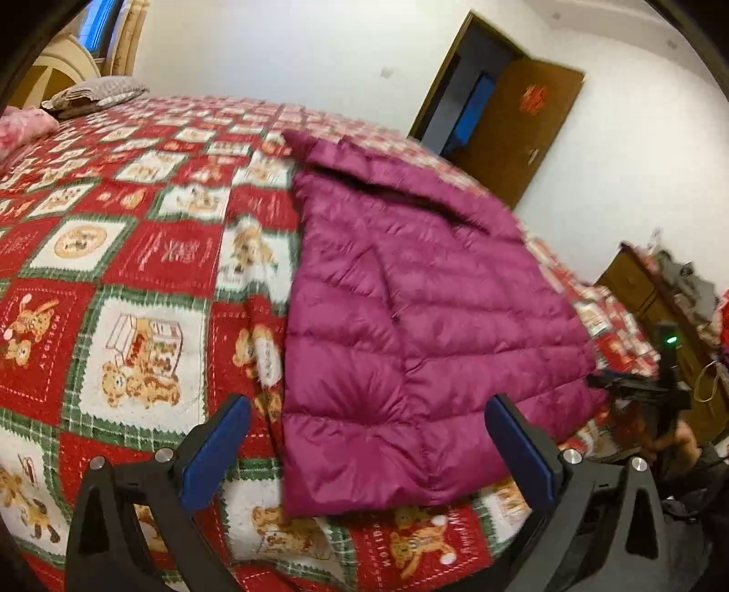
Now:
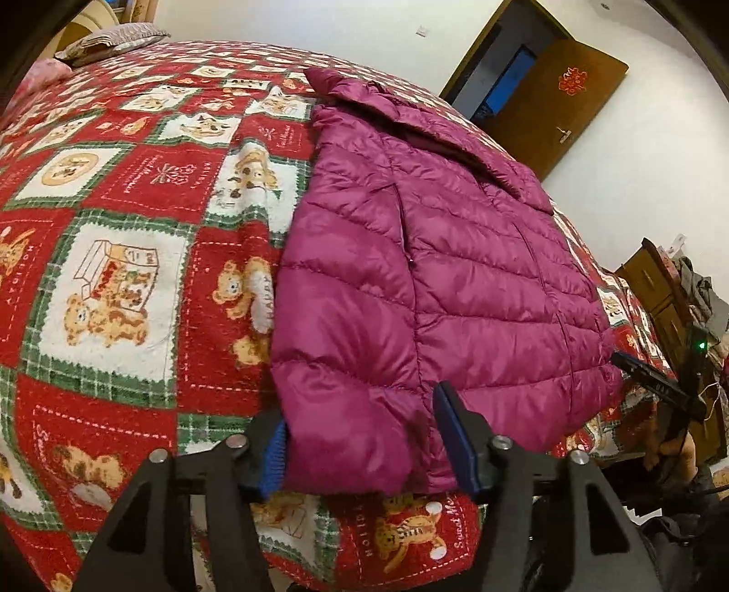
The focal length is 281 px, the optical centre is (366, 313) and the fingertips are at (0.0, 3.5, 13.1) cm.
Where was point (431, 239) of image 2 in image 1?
[410, 293]
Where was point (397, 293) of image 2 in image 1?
[385, 345]
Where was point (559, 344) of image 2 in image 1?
[536, 366]
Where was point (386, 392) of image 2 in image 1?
[381, 429]
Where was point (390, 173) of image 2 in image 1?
[368, 236]
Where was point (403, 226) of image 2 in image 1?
[385, 285]
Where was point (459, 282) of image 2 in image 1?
[438, 327]
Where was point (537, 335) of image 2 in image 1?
[514, 362]
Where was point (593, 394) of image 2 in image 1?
[578, 404]
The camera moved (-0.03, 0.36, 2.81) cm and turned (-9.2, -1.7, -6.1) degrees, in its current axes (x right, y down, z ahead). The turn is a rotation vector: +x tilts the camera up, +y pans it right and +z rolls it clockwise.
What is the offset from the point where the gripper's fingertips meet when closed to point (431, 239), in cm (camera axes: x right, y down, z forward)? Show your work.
Same point in image 1: (410, 293)
Lens distortion: too large to triangulate
Depth by eye ≈ 16.6 cm
Right of the camera ≈ 4.0 cm
Down from the camera ≈ -4.6 cm
Offset = (right, down, depth) − fingertips = (4.0, -4.6, 16.6) − (0.0, 3.5, 13.1) = (4.0, -8.1, 3.5) cm
Is that point where the fingertips would close? no
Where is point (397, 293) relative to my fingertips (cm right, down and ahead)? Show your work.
Same point in image 1: (385, 345)
Lens distortion: small
Corrected for the turn = (385, 345) rotated by (9.2, 1.7, 6.1) degrees = (392, 302)
Disparity in y = 302 − 293 = 9 px, too small to triangulate
Depth by eye ≈ 13.6 cm
Right of the camera = (x − centre x) × depth / focal length = (397 − 366) × 13.6 / 281 = 1.5 cm
Down from the camera = (y − centre y) × depth / focal length = (293 − 313) × 13.6 / 281 = -1.0 cm
Offset = (right, down, depth) − fingertips = (1.5, -1.0, 13.6) − (0.0, 3.5, 13.1) = (1.5, -4.5, 0.5) cm
Is that point where the fingertips would close? no
